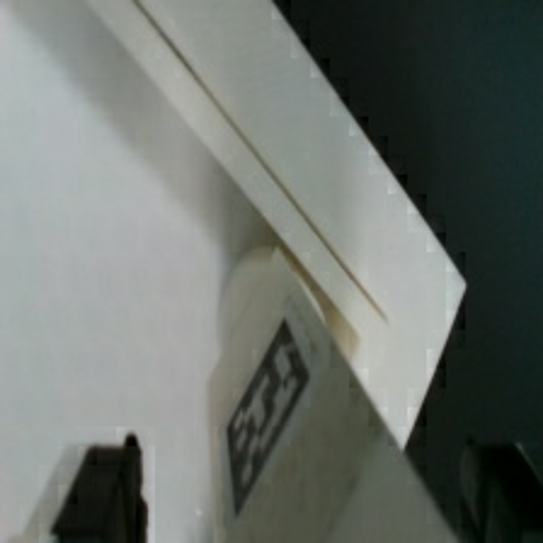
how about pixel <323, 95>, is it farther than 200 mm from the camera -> no
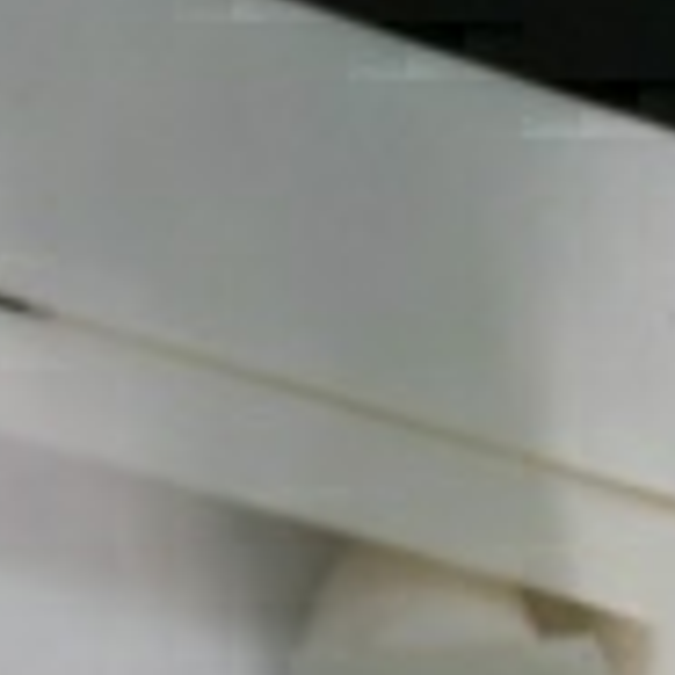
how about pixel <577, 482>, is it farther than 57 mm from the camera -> yes
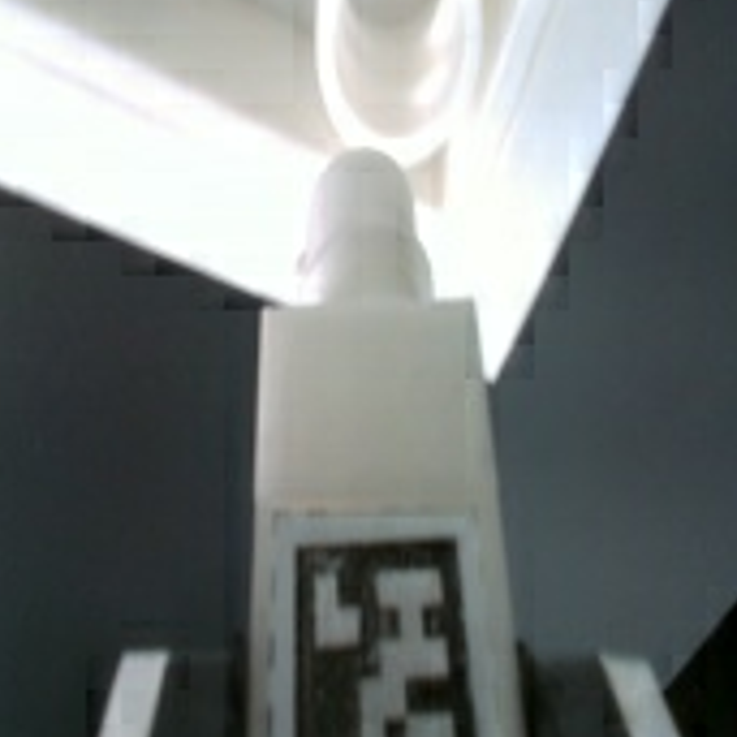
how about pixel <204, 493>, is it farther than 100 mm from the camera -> yes
